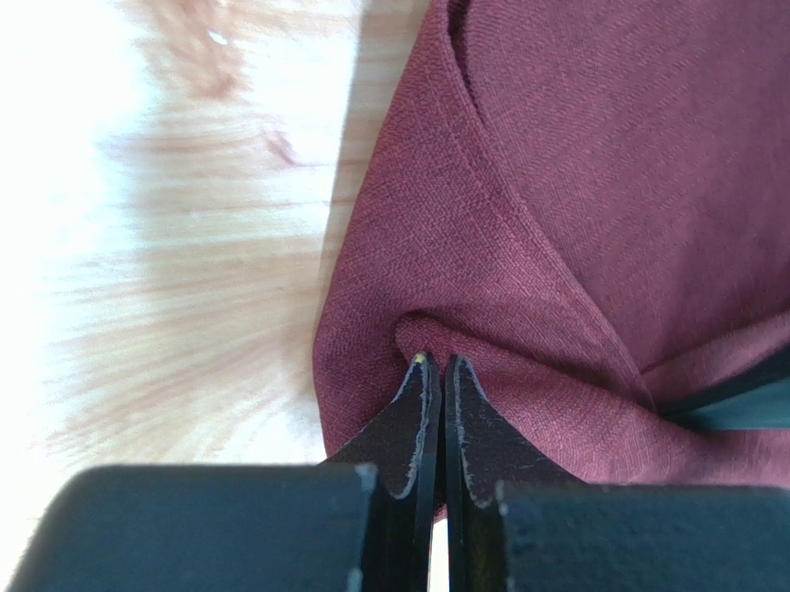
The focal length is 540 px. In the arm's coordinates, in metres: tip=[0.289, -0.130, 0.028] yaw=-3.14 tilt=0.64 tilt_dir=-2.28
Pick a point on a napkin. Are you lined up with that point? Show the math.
Napkin: pixel (654, 186)
Where the gripper would land if lowered straight down: (416, 339)
Error right in the image ≈ 0.085 m
Error up in the image ≈ 0.042 m
Image right, in the arm's axes = (cos(yaw), sin(yaw)) = (cos(-3.14), sin(-3.14)) = (-1.000, -0.002)
Image up, in the arm's axes = (-sin(yaw), cos(yaw)) = (0.002, -1.000)
Move = error right × image right + error up × image up = 0.085 × (-1.000, -0.002) + 0.042 × (0.002, -1.000) = (-0.085, -0.042) m
Target = tip + move = (0.289, -0.130) + (-0.085, -0.042) = (0.204, -0.172) m
Length of the move = √((-0.085)² + (-0.042)²) = 0.095 m
Lined up (within 0.02 m)? 0.095 ≥ 0.02, so no
